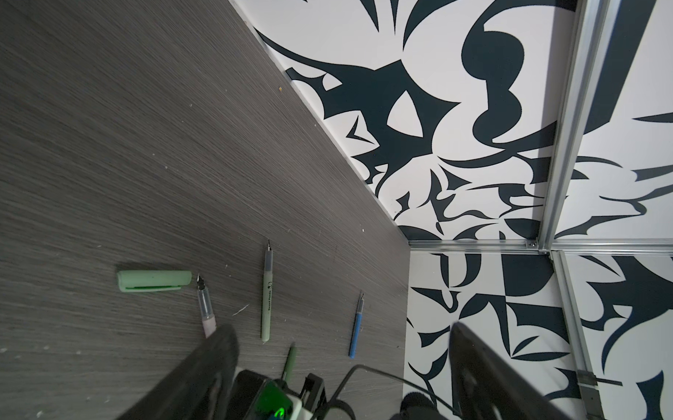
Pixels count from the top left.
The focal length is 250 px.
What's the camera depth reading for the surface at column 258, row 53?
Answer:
About 35.8 centimeters.
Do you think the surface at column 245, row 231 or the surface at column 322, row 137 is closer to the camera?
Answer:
The surface at column 245, row 231.
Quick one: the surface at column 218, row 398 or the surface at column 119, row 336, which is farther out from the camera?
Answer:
The surface at column 119, row 336.
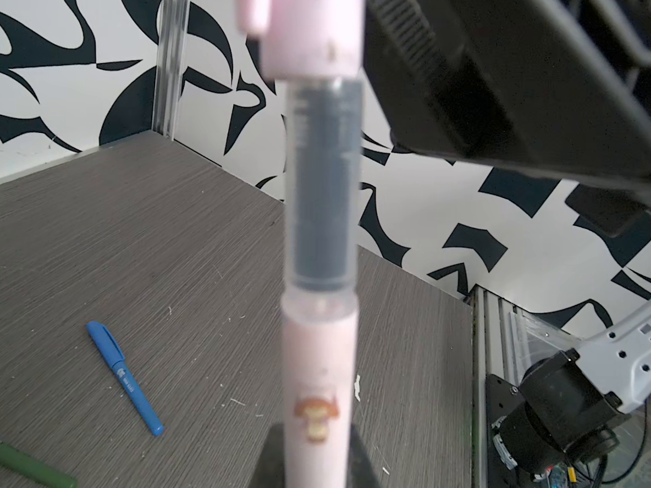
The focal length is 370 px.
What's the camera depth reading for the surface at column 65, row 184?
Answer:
About 54.3 centimeters.
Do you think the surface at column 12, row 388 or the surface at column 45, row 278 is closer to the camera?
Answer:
The surface at column 12, row 388.
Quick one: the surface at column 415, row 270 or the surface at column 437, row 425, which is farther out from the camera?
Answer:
The surface at column 415, row 270.
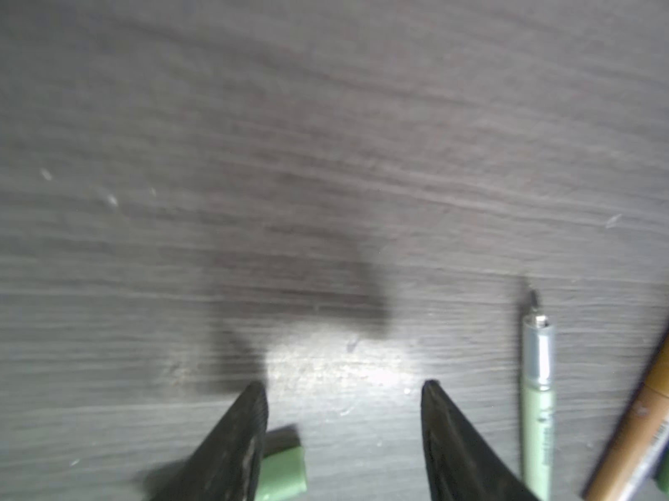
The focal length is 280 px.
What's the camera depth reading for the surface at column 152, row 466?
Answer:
About 10.2 centimeters.
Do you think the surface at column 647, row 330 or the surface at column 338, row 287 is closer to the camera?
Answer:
The surface at column 338, row 287.
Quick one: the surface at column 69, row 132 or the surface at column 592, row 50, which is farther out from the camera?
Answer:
The surface at column 592, row 50.
